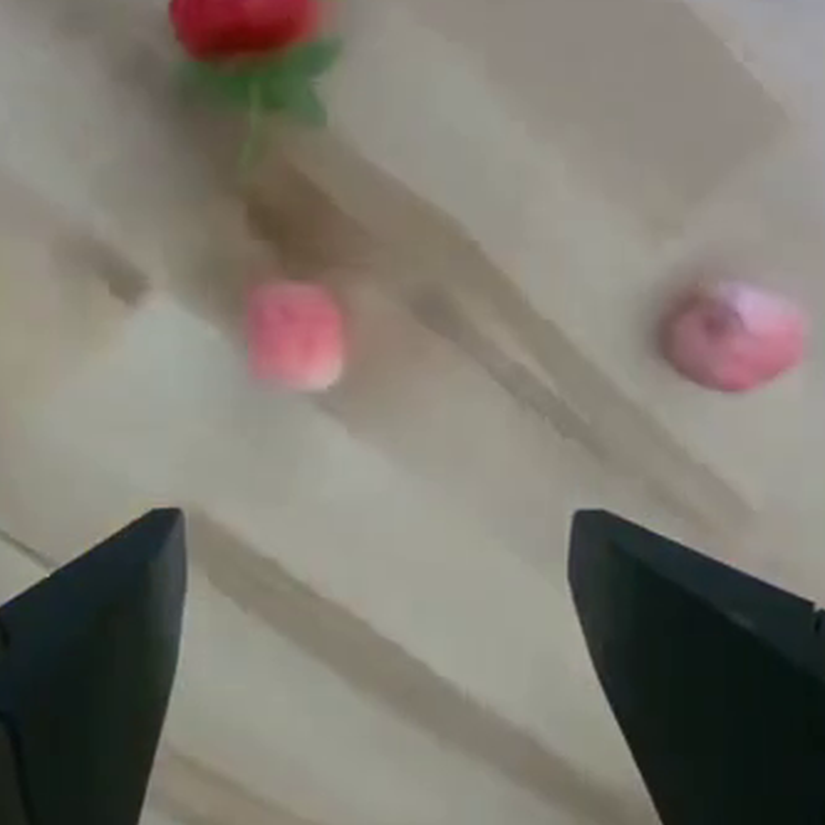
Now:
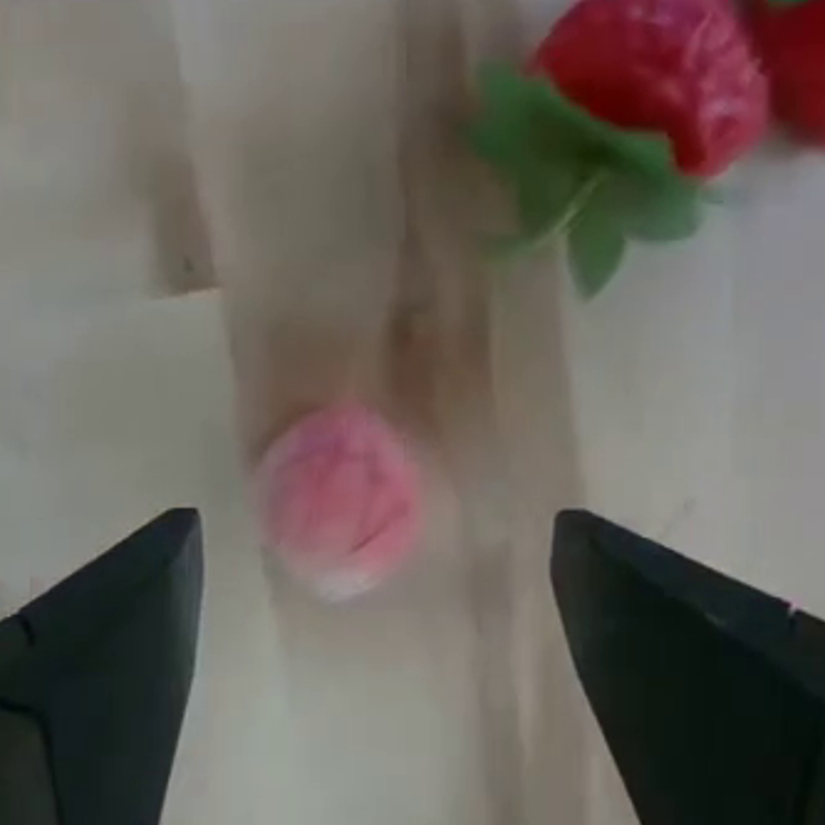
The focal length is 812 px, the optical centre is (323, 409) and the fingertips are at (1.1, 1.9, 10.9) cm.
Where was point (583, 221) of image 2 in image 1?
[269, 99]
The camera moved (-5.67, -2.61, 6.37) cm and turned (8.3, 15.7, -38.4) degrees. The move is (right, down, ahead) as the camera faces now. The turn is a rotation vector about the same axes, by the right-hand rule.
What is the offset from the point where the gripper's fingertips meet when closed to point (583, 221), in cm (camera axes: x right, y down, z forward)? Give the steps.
Match in image 1: (269, 99)
Lens distortion: small
Without the rotation = (269, 99) rotated by (-8.3, -15.7, 38.4) degrees = (228, 176)
Parallax in x = 228 - 583 = -355 px
Pixels from centre = 228 - 323 = -95 px
Depth = (focal length · move right - pixels from centre · move ahead) / parallax = (812 · (-5.67) - (-95) · 6.37) / (-355) = (-4604.04 - (-605.15)) / (-355) = -3998.89 / (-355) = 11.3 cm
Right of the camera = (x - centre x) · depth / focal length = (583 - 323) · 11.3 / 812 = 3.6 cm
Down from the camera = (y - centre y) · depth / focal length = (221 - 409) · 11.3 / 812 = -2.6 cm
Offset = (right, down, depth) - fingertips = (3.6, -2.6, 11.3) - (1.1, 1.9, 10.9) = (2.5, -4.5, 0.4) cm
Between the fingers? no
